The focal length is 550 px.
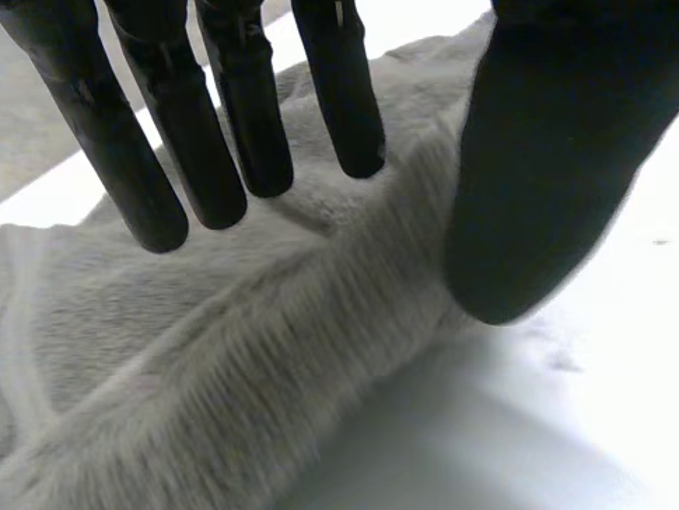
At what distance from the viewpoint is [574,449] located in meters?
0.23

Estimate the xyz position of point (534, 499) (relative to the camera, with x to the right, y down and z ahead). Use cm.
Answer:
(8.0, 10.1, 22.5)

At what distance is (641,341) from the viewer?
0.851 feet

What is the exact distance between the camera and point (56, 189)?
61.7 centimetres

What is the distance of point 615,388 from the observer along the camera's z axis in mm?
248

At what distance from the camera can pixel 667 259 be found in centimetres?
28.6

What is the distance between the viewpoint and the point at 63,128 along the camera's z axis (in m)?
0.67

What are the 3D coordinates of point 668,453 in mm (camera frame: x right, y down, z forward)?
(134, 81, 224)

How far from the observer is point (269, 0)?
78.8cm

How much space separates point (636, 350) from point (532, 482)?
81 mm

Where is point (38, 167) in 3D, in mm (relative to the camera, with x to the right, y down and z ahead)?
(-369, -108, 662)

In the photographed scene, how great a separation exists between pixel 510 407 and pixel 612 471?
0.157 feet

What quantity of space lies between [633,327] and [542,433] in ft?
0.23

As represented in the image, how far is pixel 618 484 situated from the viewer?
8.72 inches

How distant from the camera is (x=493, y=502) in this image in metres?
0.23

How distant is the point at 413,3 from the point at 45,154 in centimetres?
48.0
